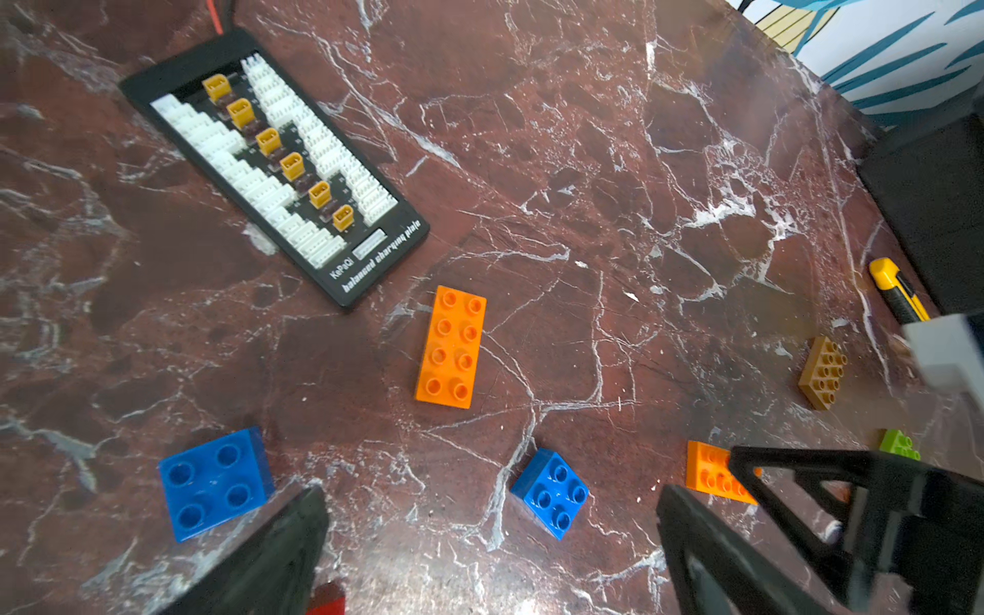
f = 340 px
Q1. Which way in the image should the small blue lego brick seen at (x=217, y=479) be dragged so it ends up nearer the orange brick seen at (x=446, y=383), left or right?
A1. right

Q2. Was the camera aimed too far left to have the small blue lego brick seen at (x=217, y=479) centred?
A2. no

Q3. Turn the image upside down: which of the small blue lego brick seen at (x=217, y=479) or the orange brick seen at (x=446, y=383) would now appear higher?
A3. the small blue lego brick

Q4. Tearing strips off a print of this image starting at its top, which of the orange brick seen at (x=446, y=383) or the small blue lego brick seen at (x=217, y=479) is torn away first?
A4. the orange brick

